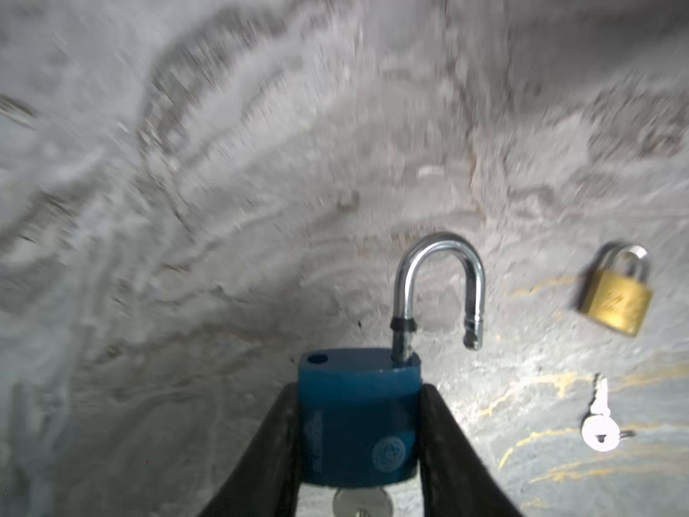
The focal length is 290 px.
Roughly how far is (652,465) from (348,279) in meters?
0.173

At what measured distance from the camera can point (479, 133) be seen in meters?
0.162

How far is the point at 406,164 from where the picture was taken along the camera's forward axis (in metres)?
0.167

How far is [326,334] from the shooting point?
0.166m

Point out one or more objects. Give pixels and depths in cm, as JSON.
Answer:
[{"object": "blue padlock", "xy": [357, 430], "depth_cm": 8.4}]

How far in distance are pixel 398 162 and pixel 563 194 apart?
3.71 inches

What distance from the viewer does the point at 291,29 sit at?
185mm

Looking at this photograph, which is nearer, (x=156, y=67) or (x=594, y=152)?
(x=594, y=152)

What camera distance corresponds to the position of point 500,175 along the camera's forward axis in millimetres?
159

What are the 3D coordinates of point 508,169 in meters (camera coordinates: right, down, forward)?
(0.095, -0.048, 0.158)

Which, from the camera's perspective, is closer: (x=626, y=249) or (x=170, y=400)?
(x=626, y=249)

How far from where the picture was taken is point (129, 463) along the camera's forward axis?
0.175 m

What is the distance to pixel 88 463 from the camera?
0.587ft

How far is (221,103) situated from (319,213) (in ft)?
0.312

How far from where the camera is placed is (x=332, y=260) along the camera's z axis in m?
0.169

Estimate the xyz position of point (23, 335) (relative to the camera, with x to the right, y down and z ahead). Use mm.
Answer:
(-195, 44, 192)

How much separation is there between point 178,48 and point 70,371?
0.200 m

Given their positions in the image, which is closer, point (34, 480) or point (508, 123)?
point (508, 123)
